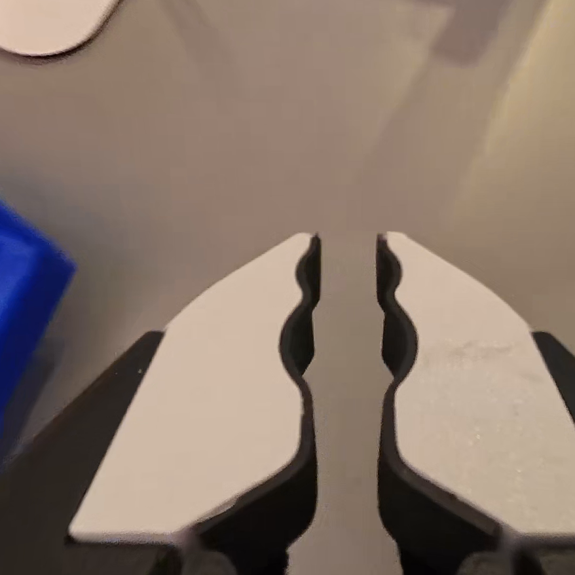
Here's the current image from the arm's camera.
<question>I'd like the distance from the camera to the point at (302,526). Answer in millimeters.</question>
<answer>76mm.</answer>
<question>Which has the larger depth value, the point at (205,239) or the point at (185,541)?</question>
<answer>The point at (205,239).</answer>
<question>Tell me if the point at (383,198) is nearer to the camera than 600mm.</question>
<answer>Yes.</answer>
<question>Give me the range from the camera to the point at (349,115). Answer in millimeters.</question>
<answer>262mm.</answer>
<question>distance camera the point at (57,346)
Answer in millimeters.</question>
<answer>238mm.</answer>
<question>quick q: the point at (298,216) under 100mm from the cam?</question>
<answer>No.</answer>
